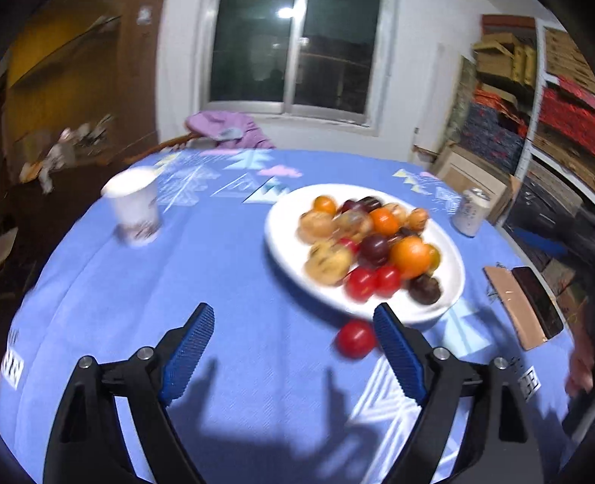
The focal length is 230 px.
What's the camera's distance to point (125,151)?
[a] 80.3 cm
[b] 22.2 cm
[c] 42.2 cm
a
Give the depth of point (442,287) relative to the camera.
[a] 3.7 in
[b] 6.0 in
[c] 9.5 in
c
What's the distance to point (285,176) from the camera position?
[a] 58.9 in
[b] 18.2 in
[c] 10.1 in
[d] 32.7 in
b
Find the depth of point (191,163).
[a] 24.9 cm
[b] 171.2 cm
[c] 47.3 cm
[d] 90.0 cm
c
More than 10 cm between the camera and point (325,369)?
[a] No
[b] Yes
b
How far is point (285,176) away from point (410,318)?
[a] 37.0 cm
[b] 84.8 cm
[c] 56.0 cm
a
